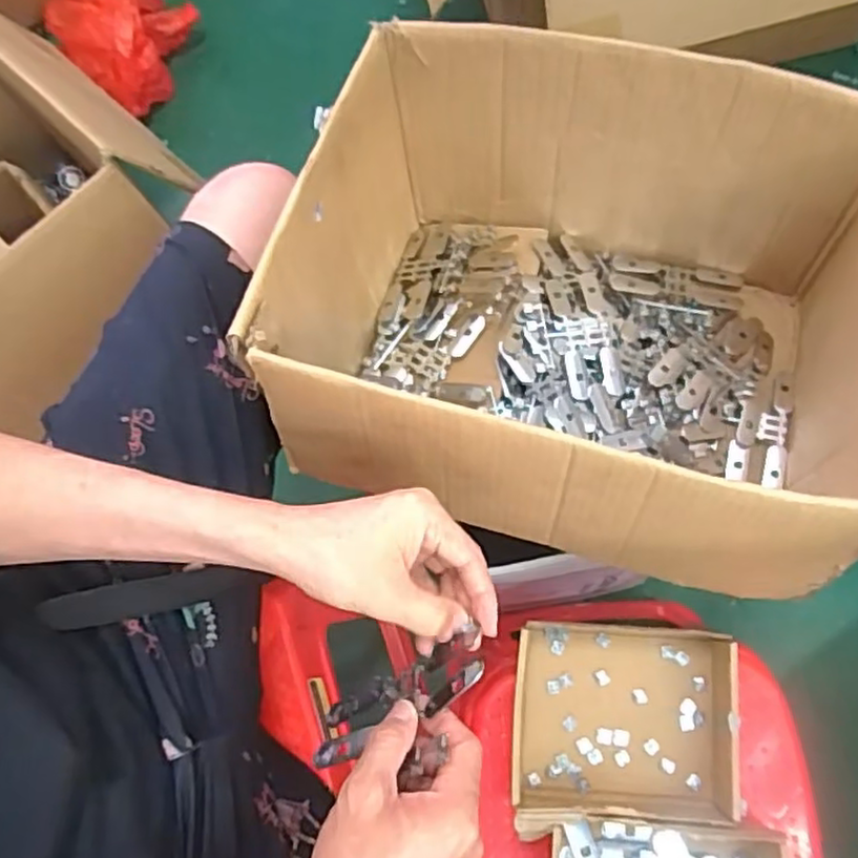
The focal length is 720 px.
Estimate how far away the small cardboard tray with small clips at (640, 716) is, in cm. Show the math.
Edge pixels: (512, 730), (738, 730)
Real span ≈ 17.6 cm
Span in pixels = 738 − 512 = 226 px
Distance = focal length × real span / span in pixels = 720 × 17.6 / 226 = 56.1 cm
